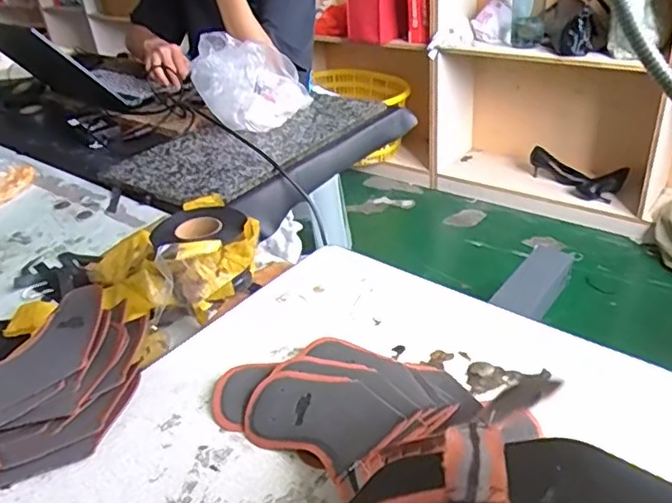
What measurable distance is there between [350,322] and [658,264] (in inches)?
68.54

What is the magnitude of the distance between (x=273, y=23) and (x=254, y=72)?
34.5cm

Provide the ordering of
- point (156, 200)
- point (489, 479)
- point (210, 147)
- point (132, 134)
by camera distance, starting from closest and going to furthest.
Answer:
point (489, 479)
point (156, 200)
point (210, 147)
point (132, 134)

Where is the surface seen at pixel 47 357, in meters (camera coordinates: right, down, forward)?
(-0.282, 0.104, 0.591)

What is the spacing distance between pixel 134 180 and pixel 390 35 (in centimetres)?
162.2

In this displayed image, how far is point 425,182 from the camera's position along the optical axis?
8.781 feet

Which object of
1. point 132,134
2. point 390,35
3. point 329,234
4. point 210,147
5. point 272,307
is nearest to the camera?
point 272,307

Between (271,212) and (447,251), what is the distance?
1356mm

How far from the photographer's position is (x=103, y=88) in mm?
1487

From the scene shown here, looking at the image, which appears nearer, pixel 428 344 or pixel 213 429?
pixel 213 429

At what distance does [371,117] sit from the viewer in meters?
1.18

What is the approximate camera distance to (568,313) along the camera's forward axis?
1.94 metres

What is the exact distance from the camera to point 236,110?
3.629 feet

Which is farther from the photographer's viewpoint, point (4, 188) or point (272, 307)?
point (4, 188)

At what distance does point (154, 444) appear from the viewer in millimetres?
516

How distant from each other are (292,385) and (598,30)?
1.83 metres

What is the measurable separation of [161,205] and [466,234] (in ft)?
4.94

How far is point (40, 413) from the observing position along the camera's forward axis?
0.53 m

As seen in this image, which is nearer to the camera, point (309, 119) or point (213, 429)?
point (213, 429)

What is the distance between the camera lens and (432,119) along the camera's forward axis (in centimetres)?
244.3

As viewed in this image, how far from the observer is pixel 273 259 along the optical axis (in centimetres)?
81.5

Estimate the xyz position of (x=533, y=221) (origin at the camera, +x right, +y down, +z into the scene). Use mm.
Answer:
(745, -114, 2276)

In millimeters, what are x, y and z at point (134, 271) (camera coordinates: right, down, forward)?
(-232, 23, 697)
